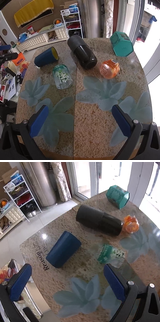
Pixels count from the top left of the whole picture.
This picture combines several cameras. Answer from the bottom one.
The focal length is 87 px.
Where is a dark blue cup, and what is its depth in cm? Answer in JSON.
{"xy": [63, 249], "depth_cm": 26.8}
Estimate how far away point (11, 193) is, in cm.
97.7
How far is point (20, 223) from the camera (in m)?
1.531
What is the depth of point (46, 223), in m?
1.422
